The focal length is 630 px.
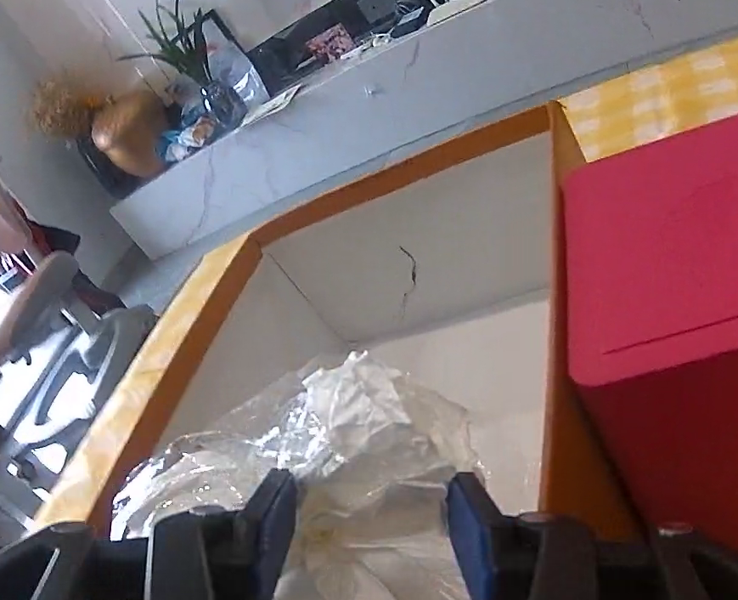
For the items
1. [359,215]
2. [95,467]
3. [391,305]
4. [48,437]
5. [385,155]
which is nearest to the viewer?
[359,215]

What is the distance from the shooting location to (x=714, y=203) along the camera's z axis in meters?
0.174

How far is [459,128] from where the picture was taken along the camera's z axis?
1.757m

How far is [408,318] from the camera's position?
409mm

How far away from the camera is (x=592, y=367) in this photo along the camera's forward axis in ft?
0.510

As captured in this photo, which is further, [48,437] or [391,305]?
[48,437]

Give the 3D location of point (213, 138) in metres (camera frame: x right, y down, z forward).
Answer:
(-0.541, -0.568, 2.137)

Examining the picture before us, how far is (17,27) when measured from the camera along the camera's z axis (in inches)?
87.79

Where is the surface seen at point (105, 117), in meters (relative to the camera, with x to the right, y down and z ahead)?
(-0.994, -0.699, 2.206)

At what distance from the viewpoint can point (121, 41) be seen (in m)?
2.173

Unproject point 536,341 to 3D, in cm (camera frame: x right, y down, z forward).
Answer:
(9.1, 2.2, 34.1)

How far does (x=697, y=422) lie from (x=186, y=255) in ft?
7.750

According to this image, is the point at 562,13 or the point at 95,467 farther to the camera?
the point at 562,13

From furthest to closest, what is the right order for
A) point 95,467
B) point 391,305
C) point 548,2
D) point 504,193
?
point 548,2
point 95,467
point 391,305
point 504,193

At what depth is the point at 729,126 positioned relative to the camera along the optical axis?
198mm

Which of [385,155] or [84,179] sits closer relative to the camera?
[385,155]

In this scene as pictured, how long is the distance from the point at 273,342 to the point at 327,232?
7.4 cm

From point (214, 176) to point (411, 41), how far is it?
0.886m

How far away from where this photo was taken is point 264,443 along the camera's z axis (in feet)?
0.490

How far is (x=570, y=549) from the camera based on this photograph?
7.8 cm

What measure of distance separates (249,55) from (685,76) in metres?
1.895

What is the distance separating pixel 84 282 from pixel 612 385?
195.1cm

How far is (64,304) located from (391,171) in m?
1.756
